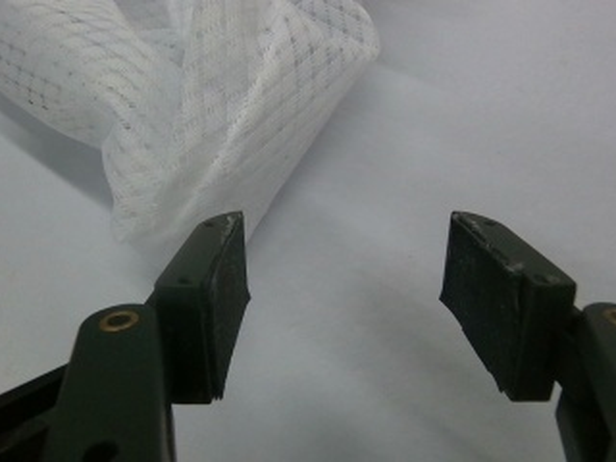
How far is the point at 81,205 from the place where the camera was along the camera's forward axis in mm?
178

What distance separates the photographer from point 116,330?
0.221 ft

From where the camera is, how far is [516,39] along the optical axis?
18.3cm

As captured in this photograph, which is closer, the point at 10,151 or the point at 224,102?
the point at 224,102

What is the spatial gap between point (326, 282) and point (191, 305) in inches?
3.17

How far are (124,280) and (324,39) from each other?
4.39 inches

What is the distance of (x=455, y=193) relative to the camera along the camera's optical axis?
15.3 cm

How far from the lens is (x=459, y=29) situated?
0.628 feet

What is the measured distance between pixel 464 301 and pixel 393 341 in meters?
0.05

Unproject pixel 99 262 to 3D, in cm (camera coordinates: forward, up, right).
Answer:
(16.3, -1.2, -8.0)

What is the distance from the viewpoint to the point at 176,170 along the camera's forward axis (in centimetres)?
12.2

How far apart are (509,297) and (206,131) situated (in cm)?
9.1

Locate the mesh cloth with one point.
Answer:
(185, 106)

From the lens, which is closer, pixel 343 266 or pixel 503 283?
pixel 503 283

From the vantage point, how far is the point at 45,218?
178mm

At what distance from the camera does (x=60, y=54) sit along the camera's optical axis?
5.29 inches

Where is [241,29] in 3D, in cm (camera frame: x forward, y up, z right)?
(12.4, 5.9, -1.9)

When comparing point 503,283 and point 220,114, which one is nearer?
point 503,283
